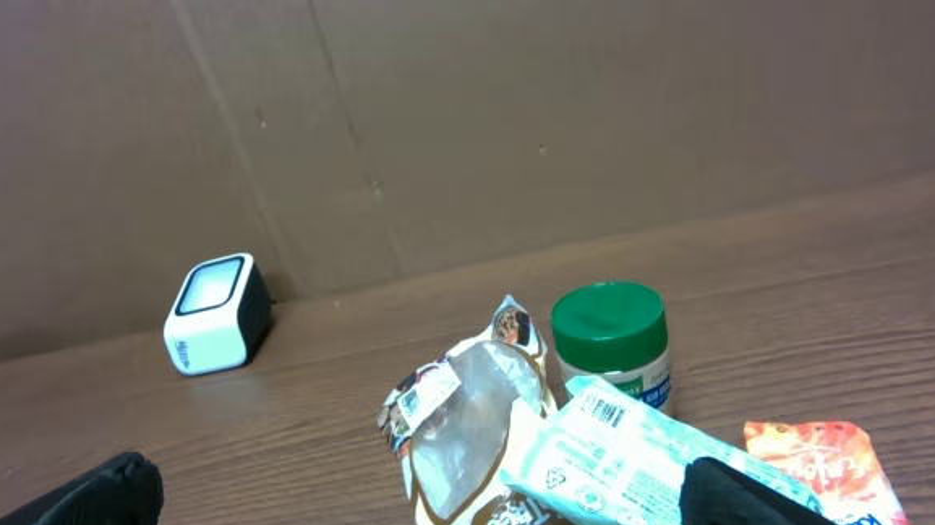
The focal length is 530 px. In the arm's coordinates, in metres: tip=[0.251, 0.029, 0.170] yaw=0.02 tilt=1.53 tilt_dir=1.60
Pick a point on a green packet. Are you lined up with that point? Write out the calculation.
Green packet: at (606, 459)
Where the gripper would land if it went straight down: below the image
Offset right in the image ~ 0.049 m
Offset up in the image ~ 0.115 m
Image right, in the arm's axes = (cos(yaw), sin(yaw)) = (cos(0.02), sin(0.02)) = (1.000, 0.020)
Image up, in the arm's axes = (-sin(yaw), cos(yaw)) = (-0.020, 1.000)
Move = offset right * image right + offset up * image up = 0.049 * (1.000, 0.020) + 0.115 * (-0.020, 1.000) = (0.047, 0.116) m
Goal = tip + move = (0.251, 0.029) + (0.047, 0.116) = (0.298, 0.145) m
Distance to move = sqrt(0.047**2 + 0.116**2) = 0.125 m
Lined up (within 0.02 m)? 0.125 >= 0.02, so no
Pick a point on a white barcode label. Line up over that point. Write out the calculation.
White barcode label: at (606, 412)
Where the gripper would land if it went straight down: below the image
Offset right in the image ~ 0.057 m
Offset up in the image ~ 0.140 m
Image right, in the arm's axes = (cos(yaw), sin(yaw)) = (cos(0.02), sin(0.02)) = (1.000, 0.020)
Image up, in the arm's axes = (-sin(yaw), cos(yaw)) = (-0.020, 1.000)
Move = offset right * image right + offset up * image up = 0.057 * (1.000, 0.020) + 0.140 * (-0.020, 1.000) = (0.054, 0.141) m
Goal = tip + move = (0.251, 0.029) + (0.054, 0.141) = (0.305, 0.170) m
Distance to move = sqrt(0.054**2 + 0.141**2) = 0.151 m
Already lined up (within 0.02 m)? 0.151 >= 0.02, so no
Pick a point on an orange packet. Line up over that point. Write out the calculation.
Orange packet: at (822, 451)
Where the gripper would land if it went straight down: below the image
Offset right in the image ~ 0.154 m
Offset up in the image ~ 0.124 m
Image right, in the arm's axes = (cos(yaw), sin(yaw)) = (cos(0.02), sin(0.02)) = (1.000, 0.020)
Image up, in the arm's axes = (-sin(yaw), cos(yaw)) = (-0.020, 1.000)
Move = offset right * image right + offset up * image up = 0.154 * (1.000, 0.020) + 0.124 * (-0.020, 1.000) = (0.152, 0.127) m
Goal = tip + move = (0.251, 0.029) + (0.152, 0.127) = (0.403, 0.156) m
Distance to move = sqrt(0.152**2 + 0.127**2) = 0.198 m
Already lined up (within 0.02 m)? 0.198 >= 0.02, so no
